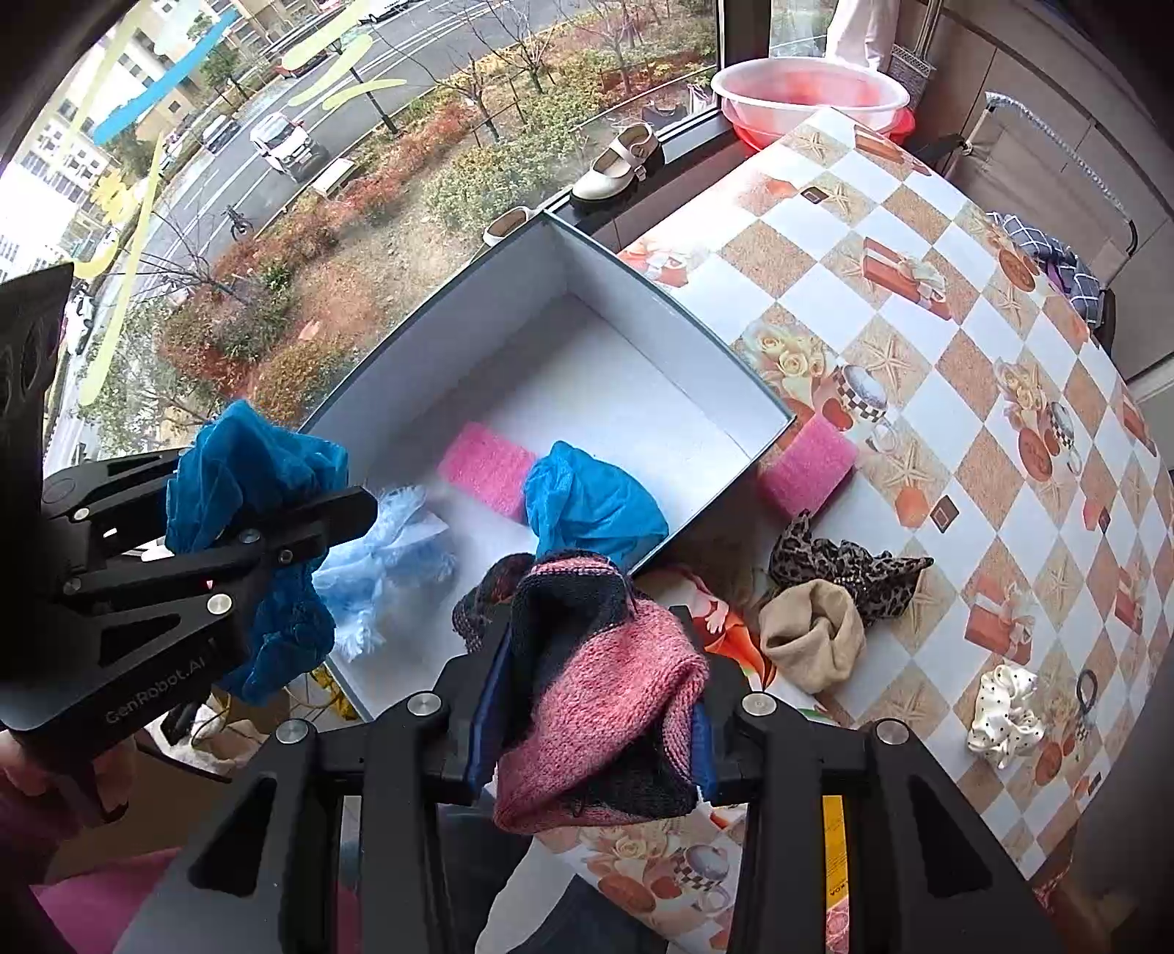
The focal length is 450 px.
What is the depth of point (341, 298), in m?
1.857
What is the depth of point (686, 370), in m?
0.282
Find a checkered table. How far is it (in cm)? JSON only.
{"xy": [954, 353], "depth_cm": 28.2}
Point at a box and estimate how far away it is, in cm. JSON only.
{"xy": [661, 323], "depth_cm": 25.9}
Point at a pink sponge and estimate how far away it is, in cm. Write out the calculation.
Location: (489, 470)
Edges: (477, 500), (510, 441)
Span in pixels = √((510 − 477)² + (500 − 441)²) = 68 px
Actual span ≈ 4.7 cm
Distance from the camera = focal length × actual span / span in pixels = 450 × 4.7 / 68 = 31.1 cm
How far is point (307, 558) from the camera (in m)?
0.118
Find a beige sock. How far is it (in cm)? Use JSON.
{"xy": [811, 635], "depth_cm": 21.2}
